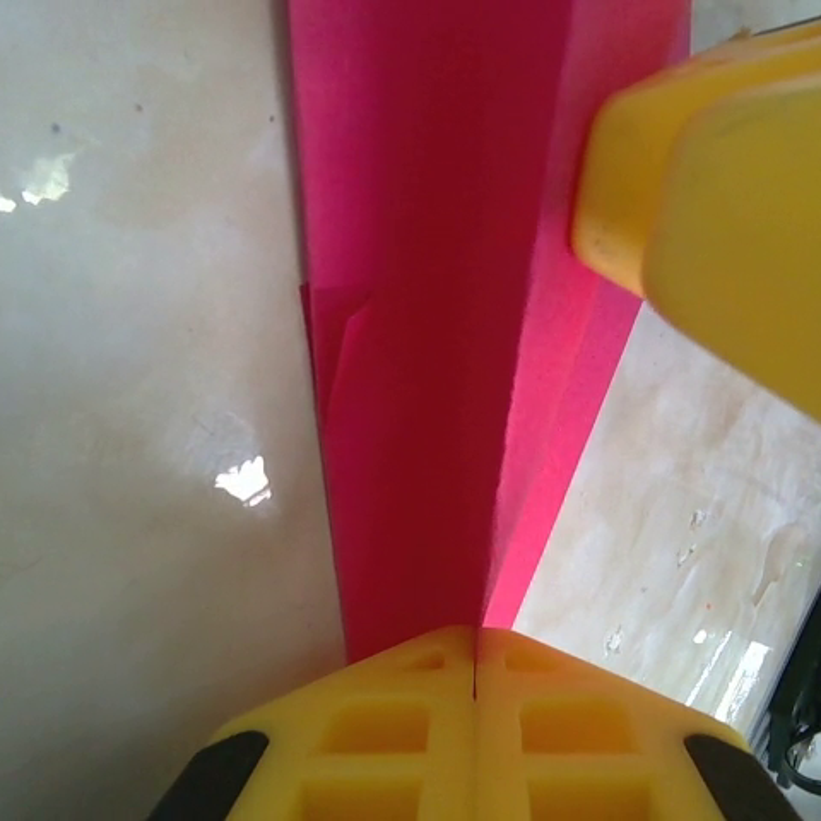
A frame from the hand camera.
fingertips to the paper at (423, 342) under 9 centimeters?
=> Yes.
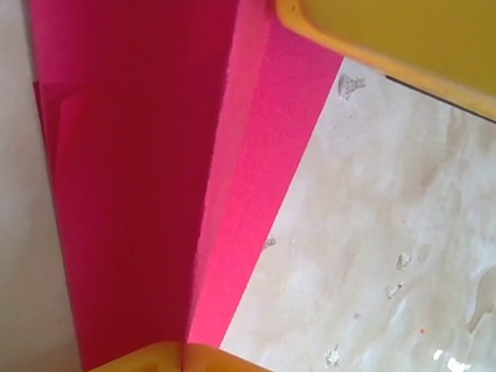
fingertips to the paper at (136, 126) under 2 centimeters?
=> No.
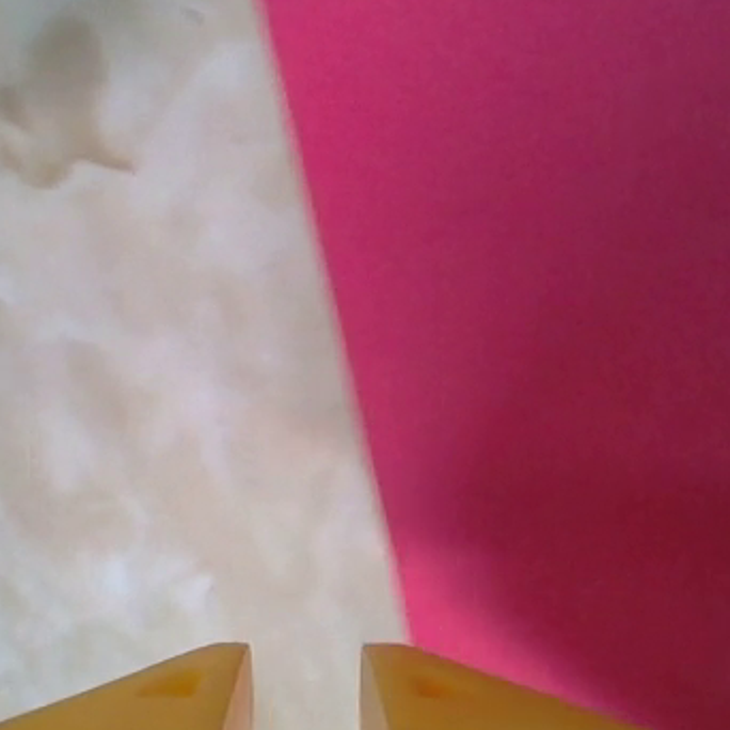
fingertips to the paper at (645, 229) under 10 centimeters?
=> Yes.
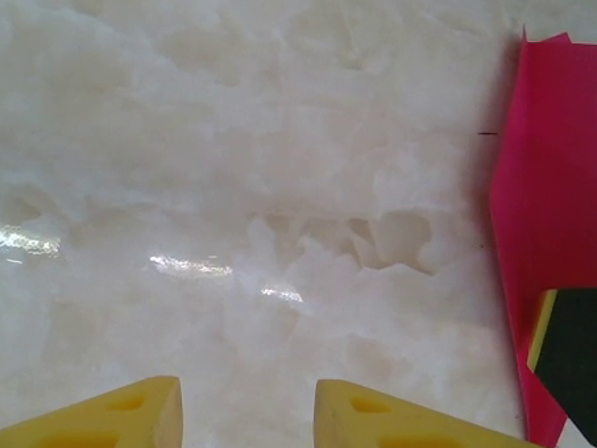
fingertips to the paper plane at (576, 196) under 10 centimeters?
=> No.
